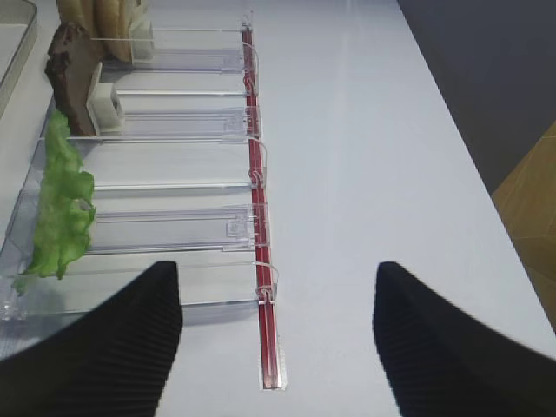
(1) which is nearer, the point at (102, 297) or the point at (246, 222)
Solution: the point at (102, 297)
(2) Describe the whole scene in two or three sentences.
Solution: A white surface carries a set of clear panels running up its left half, bordered by a long red strip. A ruffled green leafy item lies at the left, with brown slices and small white pieces near the top left. Two dark, blurry gripper fingers reach in from the bottom edge, and the right side of the surface is empty.
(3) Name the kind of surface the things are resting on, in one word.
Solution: Table
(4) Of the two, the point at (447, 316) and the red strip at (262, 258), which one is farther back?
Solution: the red strip at (262, 258)
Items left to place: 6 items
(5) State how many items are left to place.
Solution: There are 6 items left to place.
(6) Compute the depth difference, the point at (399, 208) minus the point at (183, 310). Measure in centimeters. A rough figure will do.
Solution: about 7 centimeters
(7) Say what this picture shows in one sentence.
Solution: A white surface holds a row of clear rectangular panels, with a green leafy item and some brown slices on the left and two dark gripper fingers at the bottom.
